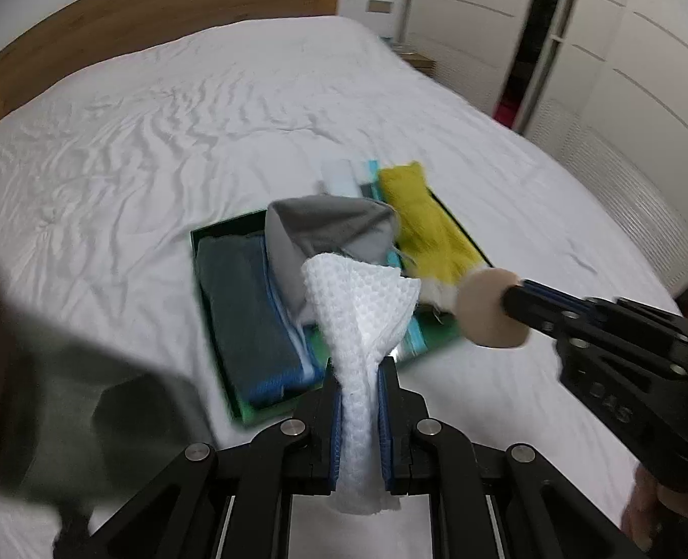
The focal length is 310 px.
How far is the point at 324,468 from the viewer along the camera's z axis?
2.61 inches

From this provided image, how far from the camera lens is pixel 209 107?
0.548 m

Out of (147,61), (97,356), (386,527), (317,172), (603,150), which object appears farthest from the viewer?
(603,150)

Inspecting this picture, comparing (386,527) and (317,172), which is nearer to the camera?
(386,527)

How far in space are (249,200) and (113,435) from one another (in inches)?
12.28

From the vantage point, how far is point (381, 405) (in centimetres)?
9.3

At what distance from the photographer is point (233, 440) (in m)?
0.220

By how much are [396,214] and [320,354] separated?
16.3 centimetres

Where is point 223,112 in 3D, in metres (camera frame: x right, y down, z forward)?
(-0.245, -0.337, 0.532)

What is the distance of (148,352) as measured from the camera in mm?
252

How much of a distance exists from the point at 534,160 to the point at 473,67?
1.045m

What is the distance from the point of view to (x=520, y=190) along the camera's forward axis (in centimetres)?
44.2

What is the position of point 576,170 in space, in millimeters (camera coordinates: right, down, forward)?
(935, -455, 948)

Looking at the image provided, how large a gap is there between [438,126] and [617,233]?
1.372 feet

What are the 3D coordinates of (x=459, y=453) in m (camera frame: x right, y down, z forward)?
(0.028, 0.043, 0.065)

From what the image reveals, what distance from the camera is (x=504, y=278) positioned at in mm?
160

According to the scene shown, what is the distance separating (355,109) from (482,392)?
544 mm

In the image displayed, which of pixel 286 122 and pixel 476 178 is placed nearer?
pixel 476 178

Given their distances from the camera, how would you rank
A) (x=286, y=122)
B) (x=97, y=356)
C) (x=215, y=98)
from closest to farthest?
(x=97, y=356) < (x=286, y=122) < (x=215, y=98)

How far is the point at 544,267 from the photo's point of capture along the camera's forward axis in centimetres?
35.4

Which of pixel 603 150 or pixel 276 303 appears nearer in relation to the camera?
pixel 276 303

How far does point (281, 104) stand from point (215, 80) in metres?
0.280

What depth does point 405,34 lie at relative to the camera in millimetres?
1375
